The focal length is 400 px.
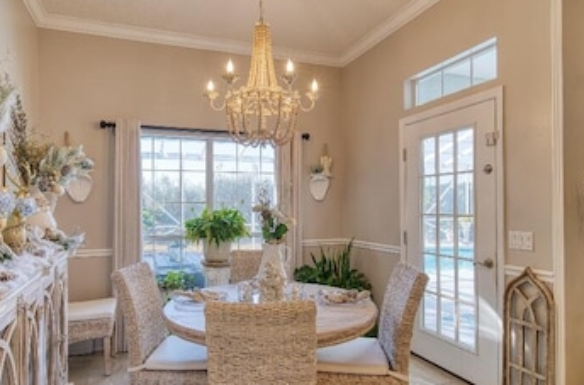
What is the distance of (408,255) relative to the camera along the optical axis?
11.8ft

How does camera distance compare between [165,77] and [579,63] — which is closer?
[579,63]

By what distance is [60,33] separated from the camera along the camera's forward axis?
139 inches

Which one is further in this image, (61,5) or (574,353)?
(61,5)

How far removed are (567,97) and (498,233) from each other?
92 cm

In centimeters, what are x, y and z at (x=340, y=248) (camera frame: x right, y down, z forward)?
(52, 65, 458)

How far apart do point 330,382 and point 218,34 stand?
3321mm

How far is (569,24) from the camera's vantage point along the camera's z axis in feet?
7.97

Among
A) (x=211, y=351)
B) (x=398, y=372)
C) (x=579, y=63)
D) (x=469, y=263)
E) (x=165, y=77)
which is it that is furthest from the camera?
(x=165, y=77)

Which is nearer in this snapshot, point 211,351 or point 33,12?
point 211,351

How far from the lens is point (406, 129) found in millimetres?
3669

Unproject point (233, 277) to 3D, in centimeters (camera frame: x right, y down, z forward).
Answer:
(-46, 65, 296)

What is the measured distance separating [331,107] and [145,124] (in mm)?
2108

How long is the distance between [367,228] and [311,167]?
91 centimetres

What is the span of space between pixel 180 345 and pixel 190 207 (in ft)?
6.44

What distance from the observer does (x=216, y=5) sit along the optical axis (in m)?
3.37

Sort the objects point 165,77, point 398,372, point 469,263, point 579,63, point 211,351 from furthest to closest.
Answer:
point 165,77
point 469,263
point 579,63
point 398,372
point 211,351

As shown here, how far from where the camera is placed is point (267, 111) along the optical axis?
2458mm

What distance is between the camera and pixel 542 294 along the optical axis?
246 centimetres

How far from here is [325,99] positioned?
462 centimetres

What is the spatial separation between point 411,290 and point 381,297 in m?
1.99

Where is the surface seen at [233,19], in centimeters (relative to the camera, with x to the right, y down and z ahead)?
(-56, -158, 362)

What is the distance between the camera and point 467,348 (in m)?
3.02
